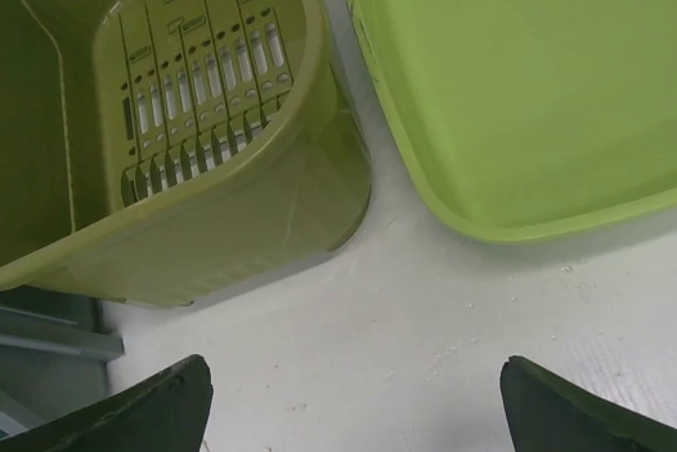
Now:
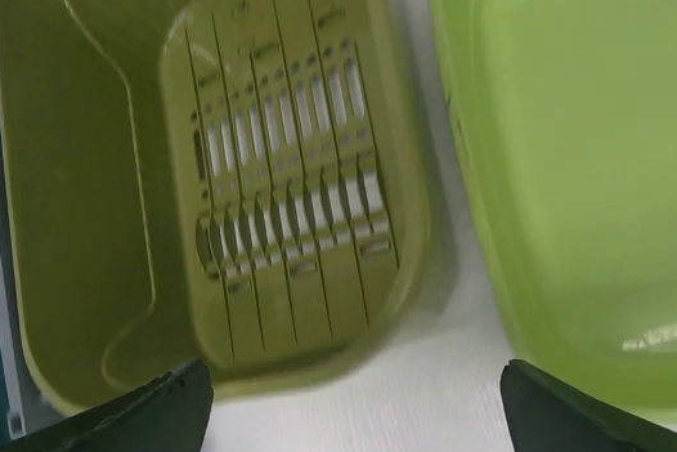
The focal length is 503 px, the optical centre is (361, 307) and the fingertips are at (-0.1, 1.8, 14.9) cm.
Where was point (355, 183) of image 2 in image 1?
[275, 114]
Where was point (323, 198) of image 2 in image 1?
[246, 133]
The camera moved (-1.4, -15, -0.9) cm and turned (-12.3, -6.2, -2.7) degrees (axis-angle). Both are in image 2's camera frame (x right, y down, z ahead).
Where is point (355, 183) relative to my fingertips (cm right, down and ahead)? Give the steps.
In image 1: (275, 114)
Lens distortion: small
With the camera's turn undone = (275, 114) rotated by (12.3, 6.2, 2.7) degrees = (336, -23)
Disparity in y = -23 − 183 = -206 px
Pixels from centre = -23 − 307 = -330 px
Depth = (focal length × move down − pixels from centre × move ahead) / disparity = (503 × (-15) − (-330) × (-0.9)) / (-206) = (-7545 − 297) / (-206) = -7842 / (-206) = 38.1 cm
Right of the camera = (x − centre x) × depth / focal length = (355 − 361) × 38.1 / 503 = -0.5 cm
Down from the camera = (y − centre y) × depth / focal length = (183 − 307) × 38.1 / 503 = -9.4 cm
Offset = (right, down, depth) − fingertips = (-0.5, -9.4, 38.1) − (-0.1, 1.8, 14.9) = (-0.4, -11.2, 23.2) cm
Between the fingers? no
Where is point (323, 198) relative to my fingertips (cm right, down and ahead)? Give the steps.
In image 1: (246, 133)
Lens distortion: small
With the camera's turn undone = (246, 133) rotated by (12.3, 6.2, 2.7) degrees = (305, 0)
Disparity in y = 0 − 198 = -198 px
Pixels from centre = 0 − 307 = -307 px
Depth = (focal length × move down − pixels from centre × move ahead) / disparity = (503 × (-15) − (-307) × (-0.9)) / (-198) = (-7545 − 276.3) / (-198) = -7821.3 / (-198) = 39.5 cm
Right of the camera = (x − centre x) × depth / focal length = (323 − 361) × 39.5 / 503 = -3.0 cm
Down from the camera = (y − centre y) × depth / focal length = (198 − 307) × 39.5 / 503 = -8.6 cm
Offset = (right, down, depth) − fingertips = (-3.0, -8.6, 39.5) − (-0.1, 1.8, 14.9) = (-2.9, -10.4, 24.6) cm
Between the fingers? no
